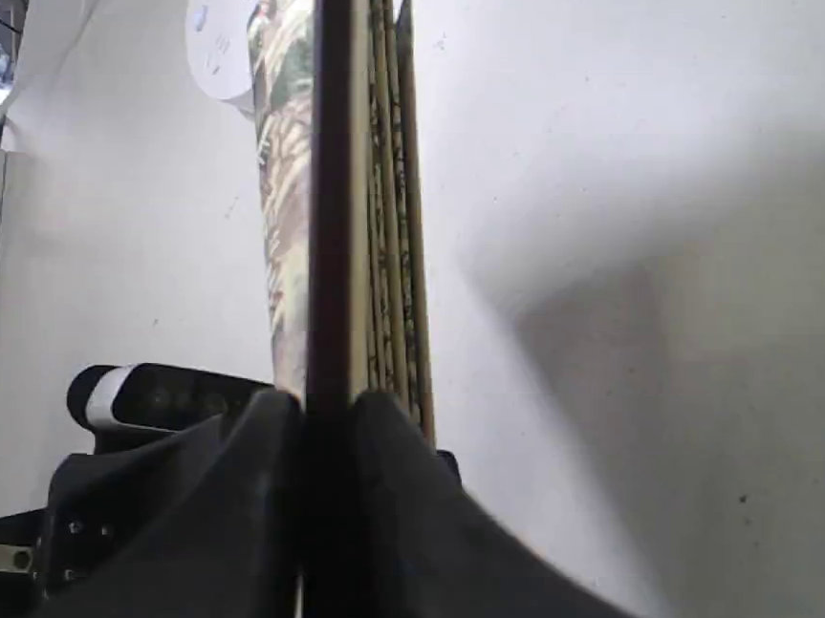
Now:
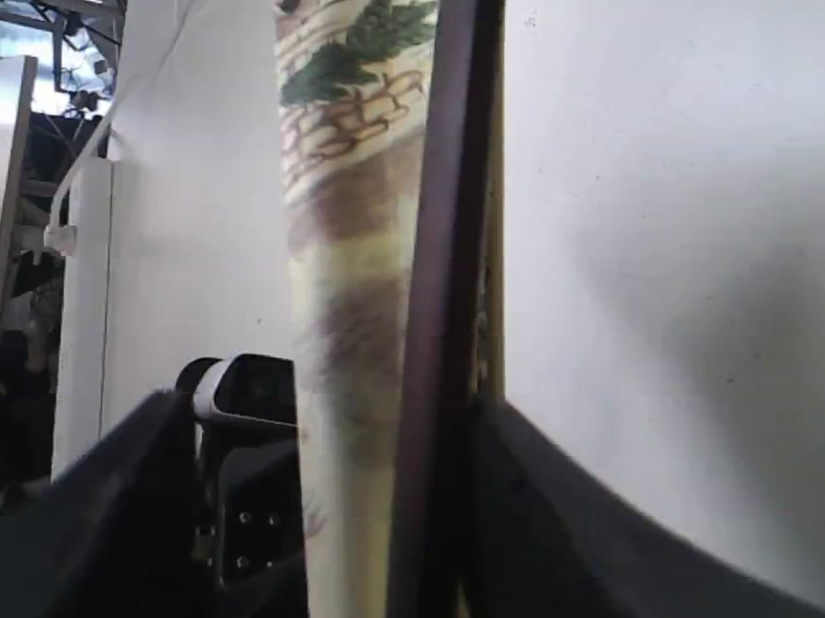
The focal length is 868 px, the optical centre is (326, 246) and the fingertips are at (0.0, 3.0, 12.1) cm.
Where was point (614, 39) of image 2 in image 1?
[515, 66]
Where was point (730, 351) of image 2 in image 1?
[604, 365]
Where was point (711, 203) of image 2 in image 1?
[595, 225]
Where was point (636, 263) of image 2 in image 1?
[523, 279]
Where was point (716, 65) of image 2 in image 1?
[604, 96]
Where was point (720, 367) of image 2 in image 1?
[593, 380]
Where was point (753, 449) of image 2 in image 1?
[621, 459]
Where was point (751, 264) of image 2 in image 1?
[627, 282]
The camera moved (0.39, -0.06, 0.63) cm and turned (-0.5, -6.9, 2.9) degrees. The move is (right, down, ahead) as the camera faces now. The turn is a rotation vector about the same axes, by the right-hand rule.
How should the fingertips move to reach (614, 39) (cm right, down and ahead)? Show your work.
Same point in image 1: (515, 66)
Lens distortion: small
Without the rotation = (515, 66) rotated by (0.5, 6.9, -2.9) degrees = (618, 39)
Parallax in x = 618 − 614 = 4 px, too small to triangulate
Depth by eye ≈ 31.6 cm
Right of the camera = (x − centre x) × depth / focal length = (614 − 326) × 31.6 / 868 = 10.5 cm
Down from the camera = (y − centre y) × depth / focal length = (39 − 246) × 31.6 / 868 = -7.5 cm
From the fingertips = (right, down, depth) − fingertips = (10.5, -7.5, 31.6) − (0.0, 3.0, 12.1) = (10.5, -10.5, 19.5) cm
Between the fingers? no
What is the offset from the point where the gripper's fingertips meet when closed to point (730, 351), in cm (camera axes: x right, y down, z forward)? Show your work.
Same point in image 1: (604, 365)
Lens distortion: small
Without the rotation = (604, 365) rotated by (0.5, 6.9, -2.9) degrees = (730, 345)
Parallax in y = 345 − 351 = -6 px, too small to triangulate
Depth by eye ≈ 26.4 cm
Right of the camera = (x − centre x) × depth / focal length = (730 − 326) × 26.4 / 868 = 12.3 cm
Down from the camera = (y − centre y) × depth / focal length = (351 − 246) × 26.4 / 868 = 3.2 cm
From the fingertips = (right, down, depth) − fingertips = (12.3, 3.2, 26.4) − (0.0, 3.0, 12.1) = (12.3, 0.2, 14.3) cm
Between the fingers? no
